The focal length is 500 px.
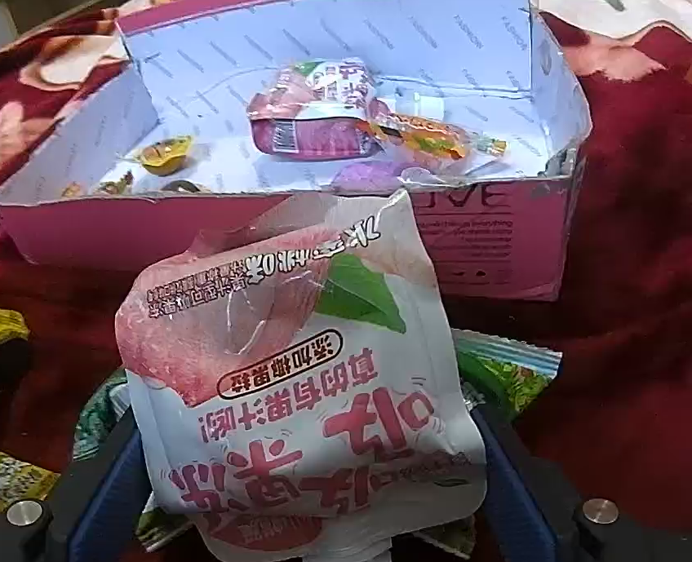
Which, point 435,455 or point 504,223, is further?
point 504,223

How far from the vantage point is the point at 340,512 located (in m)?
0.097

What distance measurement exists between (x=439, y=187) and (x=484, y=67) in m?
0.166

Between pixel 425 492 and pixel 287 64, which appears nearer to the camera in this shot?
pixel 425 492

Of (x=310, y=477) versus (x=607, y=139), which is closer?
(x=310, y=477)

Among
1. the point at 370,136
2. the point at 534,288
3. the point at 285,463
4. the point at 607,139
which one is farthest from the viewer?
the point at 370,136

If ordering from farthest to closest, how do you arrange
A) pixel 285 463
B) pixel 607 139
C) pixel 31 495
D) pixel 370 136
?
1. pixel 370 136
2. pixel 607 139
3. pixel 31 495
4. pixel 285 463

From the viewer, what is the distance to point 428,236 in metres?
0.160

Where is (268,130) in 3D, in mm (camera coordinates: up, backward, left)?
(77, -245, 39)

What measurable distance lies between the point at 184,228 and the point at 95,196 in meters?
0.043

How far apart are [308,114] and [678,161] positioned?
0.174 m

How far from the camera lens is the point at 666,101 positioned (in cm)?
18.9

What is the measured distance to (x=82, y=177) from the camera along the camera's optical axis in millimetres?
287

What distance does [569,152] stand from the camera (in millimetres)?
141

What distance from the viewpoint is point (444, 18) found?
0.252m

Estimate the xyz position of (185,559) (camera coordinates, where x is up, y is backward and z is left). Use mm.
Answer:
(-79, -122, 44)

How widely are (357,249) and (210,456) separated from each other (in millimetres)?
51

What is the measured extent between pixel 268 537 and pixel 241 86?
29.7 cm

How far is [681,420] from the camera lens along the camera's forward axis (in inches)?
4.74

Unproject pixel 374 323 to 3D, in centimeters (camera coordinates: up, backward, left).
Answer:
(-0.8, -9.7, -0.6)

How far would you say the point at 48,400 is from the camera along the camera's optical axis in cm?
16.5

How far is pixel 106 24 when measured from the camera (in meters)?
0.610

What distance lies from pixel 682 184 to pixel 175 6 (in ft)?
1.005
